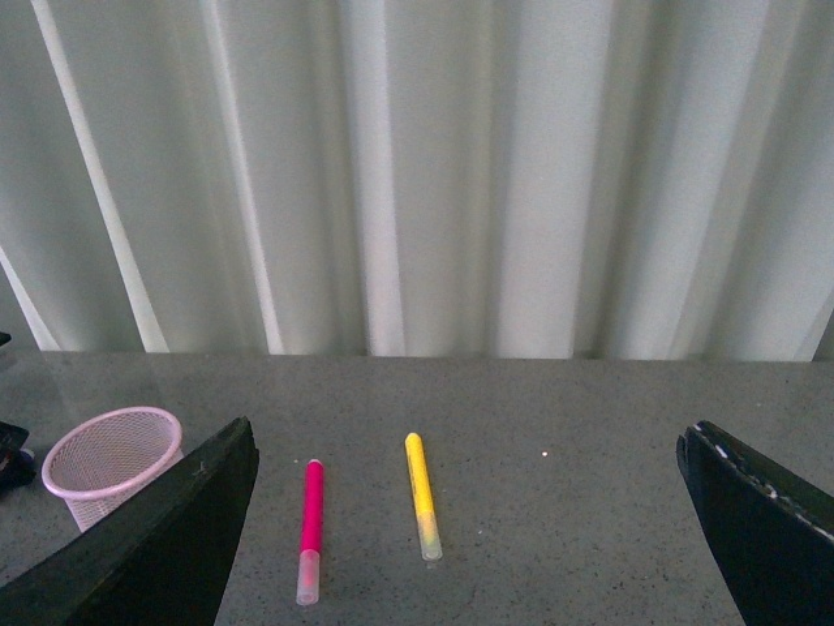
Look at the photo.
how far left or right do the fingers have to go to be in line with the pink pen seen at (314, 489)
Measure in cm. left 9.9
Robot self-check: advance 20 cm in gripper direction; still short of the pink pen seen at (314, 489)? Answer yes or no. yes
